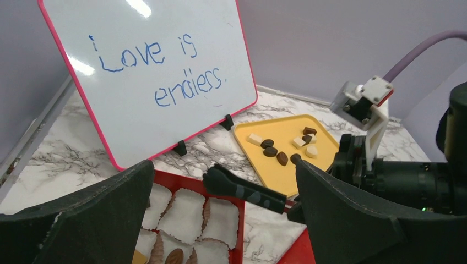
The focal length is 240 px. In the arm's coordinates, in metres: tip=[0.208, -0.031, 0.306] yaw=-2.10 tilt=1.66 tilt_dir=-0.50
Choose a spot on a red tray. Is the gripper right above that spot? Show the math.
Red tray: pixel (174, 181)
Going straight down, the gripper lands: below the image
Gap right in the image ≈ -0.024 m
Gap up in the image ≈ 0.149 m
Image right, in the arm's axes = (cos(yaw), sin(yaw)) = (cos(-2.10), sin(-2.10)) = (-0.505, -0.863)
Image up, in the arm's axes = (-sin(yaw), cos(yaw)) = (0.863, -0.505)
Move = gap right × image right + gap up × image up = -0.024 × (-0.505, -0.863) + 0.149 × (0.863, -0.505) = (0.141, -0.055) m
New position = tip + move = (0.208, -0.031) + (0.141, -0.055) = (0.349, -0.086) m
Distance to move = √(0.141² + (-0.055)²) = 0.151 m
Lined up (within 0.02 m)? 0.151 ≥ 0.02, so no
